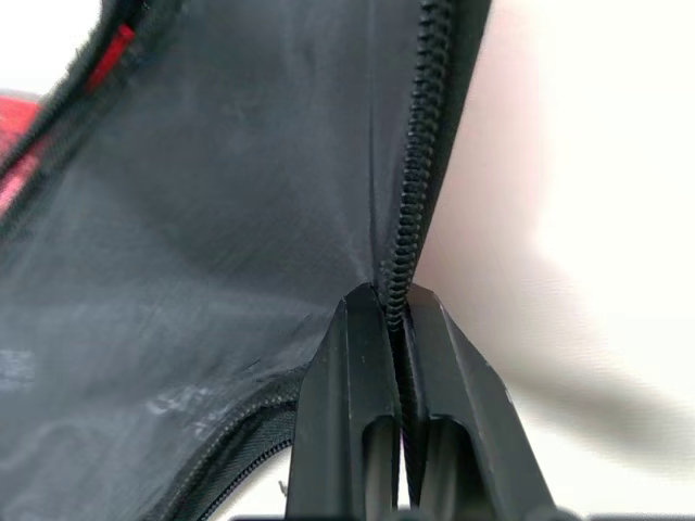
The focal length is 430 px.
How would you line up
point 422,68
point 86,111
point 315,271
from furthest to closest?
1. point 86,111
2. point 315,271
3. point 422,68

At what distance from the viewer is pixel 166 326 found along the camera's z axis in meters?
0.135

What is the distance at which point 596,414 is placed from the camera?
4.19 inches

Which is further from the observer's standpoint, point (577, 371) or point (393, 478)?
point (577, 371)

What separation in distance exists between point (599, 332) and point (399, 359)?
0.067 metres

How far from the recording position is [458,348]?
0.069 m

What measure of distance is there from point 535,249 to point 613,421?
47mm

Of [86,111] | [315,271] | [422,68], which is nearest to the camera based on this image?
[422,68]

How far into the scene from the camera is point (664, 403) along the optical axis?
0.103m

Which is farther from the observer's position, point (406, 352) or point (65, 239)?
point (65, 239)

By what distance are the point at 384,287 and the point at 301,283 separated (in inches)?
1.47

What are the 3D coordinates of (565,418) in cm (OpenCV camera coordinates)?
(5.7, 4.0, 10.8)

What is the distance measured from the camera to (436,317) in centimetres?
7.3

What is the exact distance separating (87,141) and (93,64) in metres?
0.027

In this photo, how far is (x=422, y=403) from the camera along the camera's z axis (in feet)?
0.201

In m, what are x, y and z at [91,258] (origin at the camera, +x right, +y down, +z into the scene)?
(-0.091, -0.001, 0.154)

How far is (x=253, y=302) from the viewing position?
0.383ft

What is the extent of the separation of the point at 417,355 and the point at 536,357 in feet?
0.196

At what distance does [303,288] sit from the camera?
0.109 m

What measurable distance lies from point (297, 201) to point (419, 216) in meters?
0.050

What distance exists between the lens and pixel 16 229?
0.166 m

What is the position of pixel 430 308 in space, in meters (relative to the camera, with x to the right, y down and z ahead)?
(0.015, 0.008, 0.074)

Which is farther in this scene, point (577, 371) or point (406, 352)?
point (577, 371)
